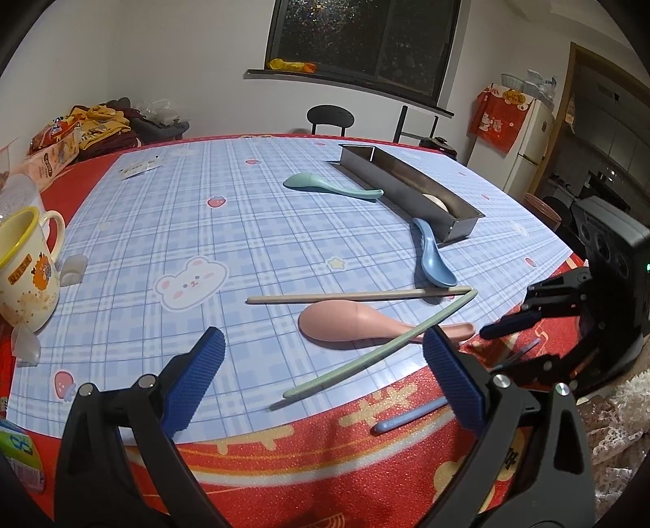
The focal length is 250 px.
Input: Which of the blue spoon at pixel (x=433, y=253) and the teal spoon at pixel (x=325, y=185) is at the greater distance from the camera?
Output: That would be the teal spoon.
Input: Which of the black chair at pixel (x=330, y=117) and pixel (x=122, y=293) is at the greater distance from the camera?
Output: That would be the black chair at pixel (x=330, y=117).
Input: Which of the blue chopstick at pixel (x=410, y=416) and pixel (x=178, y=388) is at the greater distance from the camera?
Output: That would be the blue chopstick at pixel (x=410, y=416).
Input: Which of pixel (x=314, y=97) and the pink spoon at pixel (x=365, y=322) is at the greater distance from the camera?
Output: That would be pixel (x=314, y=97).
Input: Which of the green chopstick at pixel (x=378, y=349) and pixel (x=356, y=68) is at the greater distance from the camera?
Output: That would be pixel (x=356, y=68).
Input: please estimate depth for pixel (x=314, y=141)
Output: It's 585 mm away.
